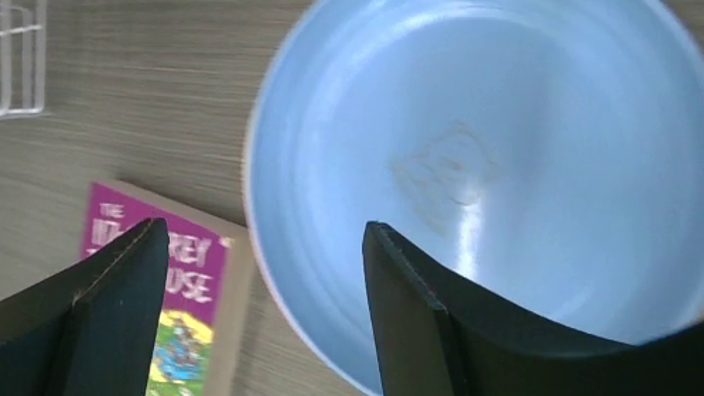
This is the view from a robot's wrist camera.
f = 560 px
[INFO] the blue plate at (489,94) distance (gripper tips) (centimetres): 14.3
